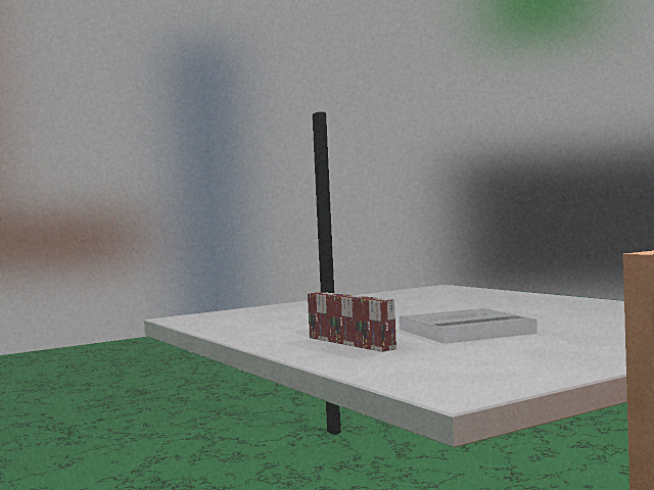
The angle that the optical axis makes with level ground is 3°.
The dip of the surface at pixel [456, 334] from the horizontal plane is 90°.
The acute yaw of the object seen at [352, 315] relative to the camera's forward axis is 36°.
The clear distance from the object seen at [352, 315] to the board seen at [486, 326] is 6.9 cm.
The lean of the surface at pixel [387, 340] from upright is 0°.
